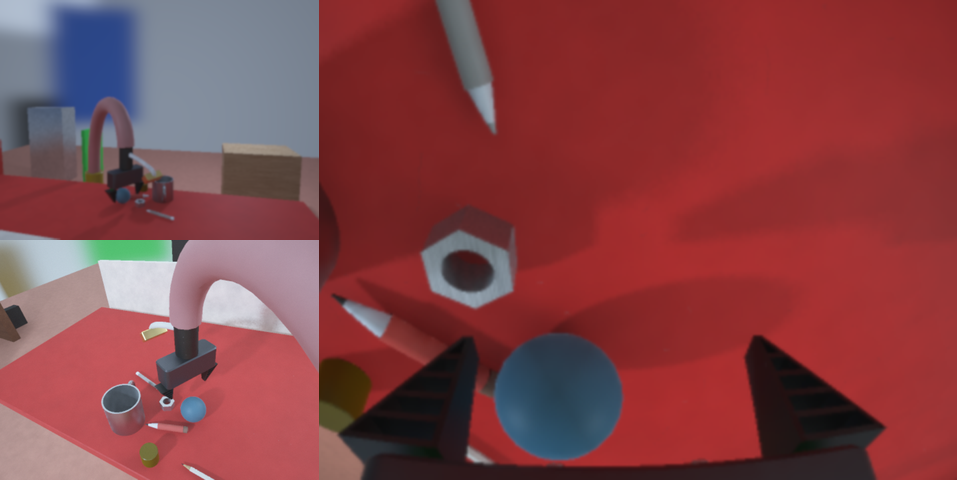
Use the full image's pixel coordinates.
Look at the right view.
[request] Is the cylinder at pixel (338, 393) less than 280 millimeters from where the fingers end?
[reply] yes
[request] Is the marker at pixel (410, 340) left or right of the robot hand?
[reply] Going by the photo, left.
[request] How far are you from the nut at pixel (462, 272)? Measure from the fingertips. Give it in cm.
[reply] Around 6.8 centimeters to the nut at pixel (462, 272).
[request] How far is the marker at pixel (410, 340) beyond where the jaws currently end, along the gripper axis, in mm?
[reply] Approx. 28 millimeters.
